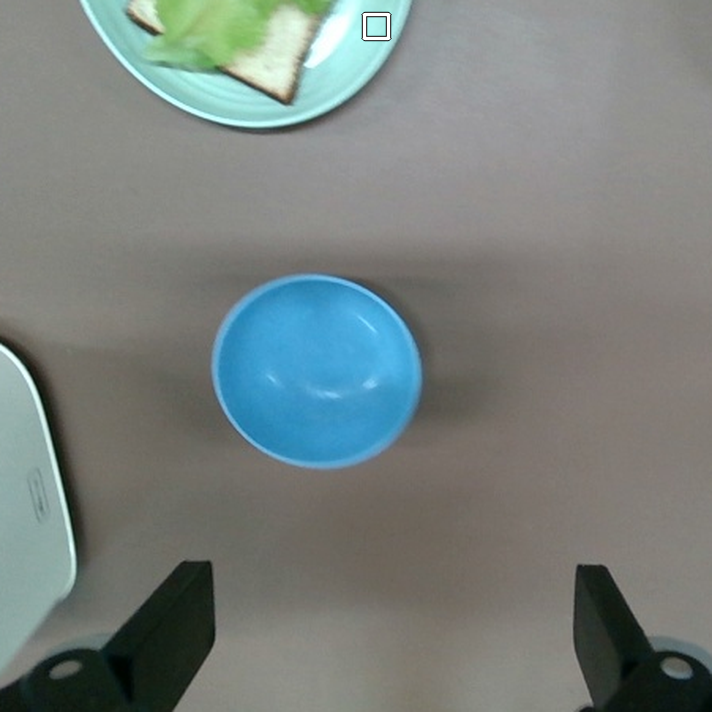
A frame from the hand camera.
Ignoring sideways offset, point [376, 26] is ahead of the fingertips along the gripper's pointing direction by 24.1 centimetres.
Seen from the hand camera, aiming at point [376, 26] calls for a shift up.
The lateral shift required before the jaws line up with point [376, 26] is 2.8 centimetres to the left.
